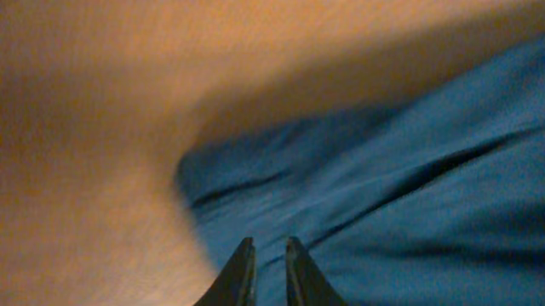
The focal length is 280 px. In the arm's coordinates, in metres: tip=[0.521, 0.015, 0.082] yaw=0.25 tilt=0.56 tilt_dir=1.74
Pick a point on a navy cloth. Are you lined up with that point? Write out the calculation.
Navy cloth: at (404, 187)
Going straight down, the gripper lands at: (266, 218)
Error right in the image ≈ 0.096 m
Error up in the image ≈ 0.021 m
Image right, in the arm's axes = (cos(yaw), sin(yaw)) = (cos(0.25), sin(0.25)) = (0.969, 0.247)
Image up, in the arm's axes = (-sin(yaw), cos(yaw)) = (-0.247, 0.969)
Move = error right × image right + error up × image up = 0.096 × (0.969, 0.247) + 0.021 × (-0.247, 0.969) = (0.088, 0.044) m
New position = tip + move = (0.521, 0.015) + (0.088, 0.044) = (0.609, 0.059) m
Length of the move = √(0.088² + 0.044²) = 0.098 m
Lined up (within 0.02 m)? 0.098 ≥ 0.02, so no
